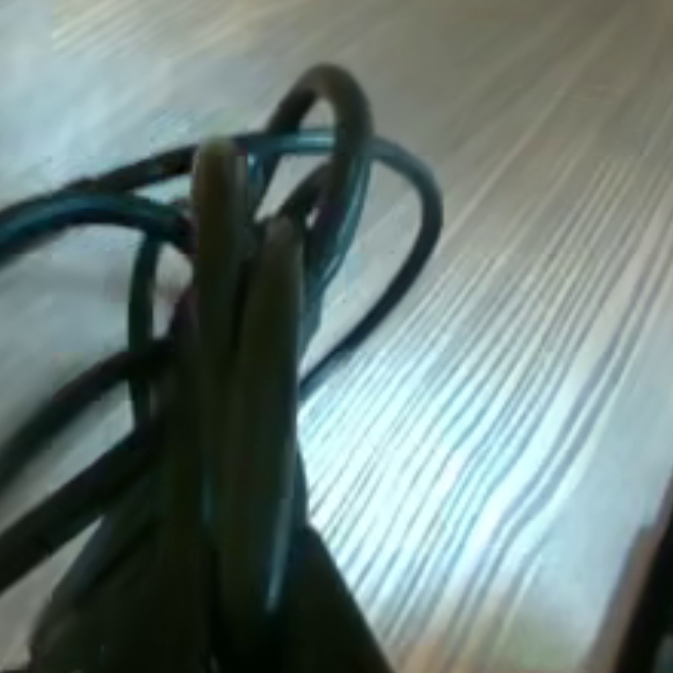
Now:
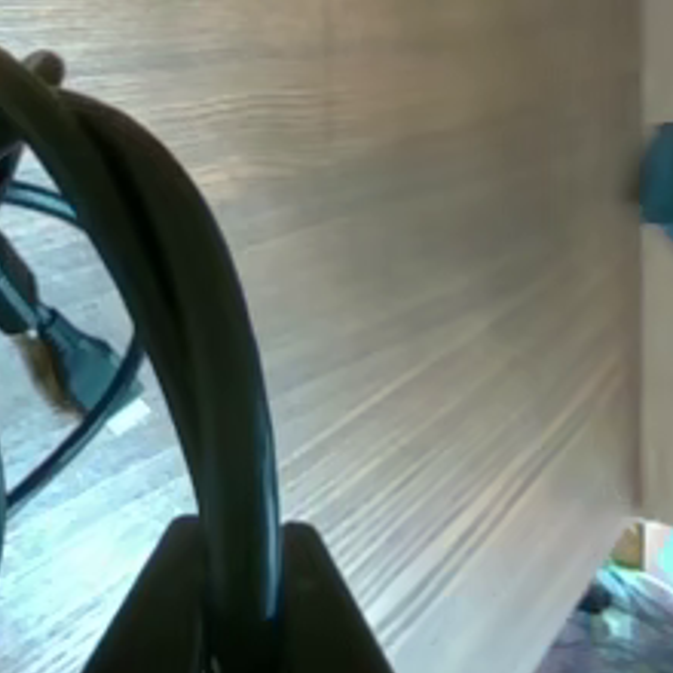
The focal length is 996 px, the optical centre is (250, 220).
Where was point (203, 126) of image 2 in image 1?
out of view
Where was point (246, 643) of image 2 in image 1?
on the gripper
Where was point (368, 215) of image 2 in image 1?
[407, 9]
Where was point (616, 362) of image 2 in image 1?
out of view
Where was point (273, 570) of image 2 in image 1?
on the gripper
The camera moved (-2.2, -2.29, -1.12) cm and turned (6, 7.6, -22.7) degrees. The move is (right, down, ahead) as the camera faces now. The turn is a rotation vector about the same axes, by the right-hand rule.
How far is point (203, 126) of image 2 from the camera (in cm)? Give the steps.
Match in image 1: out of view, so can't triangulate
Depth by eye ≈ 36.3 cm
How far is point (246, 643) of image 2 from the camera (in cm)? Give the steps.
Match in image 1: it moves with the camera, so can't triangulate
Depth by eye ≈ 7.5 cm
